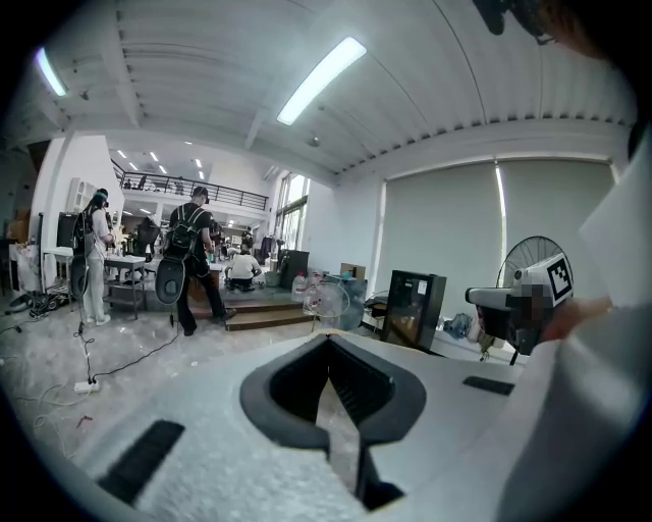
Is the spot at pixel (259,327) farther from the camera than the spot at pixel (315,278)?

No.

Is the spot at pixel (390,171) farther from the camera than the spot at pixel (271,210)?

No.

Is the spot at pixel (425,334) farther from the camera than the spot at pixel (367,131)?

No.

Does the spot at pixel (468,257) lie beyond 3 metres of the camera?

No.

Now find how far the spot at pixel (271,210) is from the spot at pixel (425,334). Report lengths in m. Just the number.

6.85

